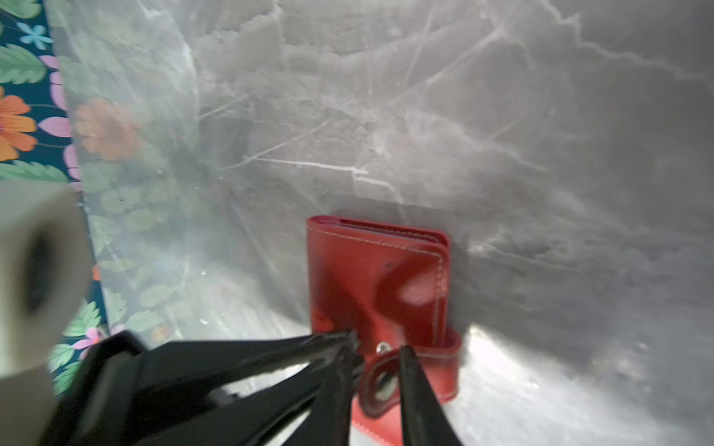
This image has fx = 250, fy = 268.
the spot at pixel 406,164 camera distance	0.113 meters
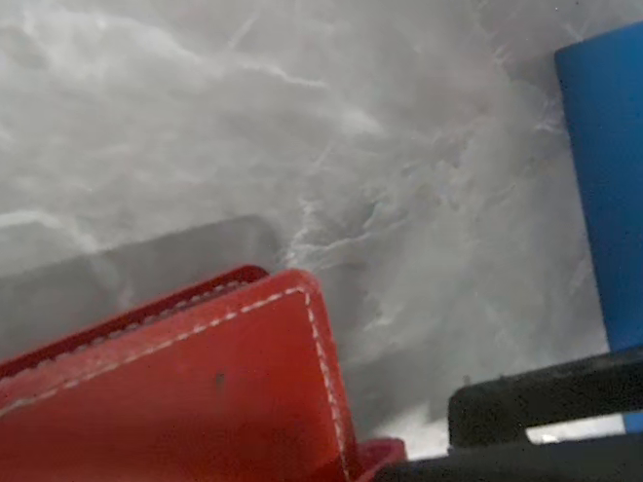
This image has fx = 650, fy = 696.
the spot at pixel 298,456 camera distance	0.109 meters
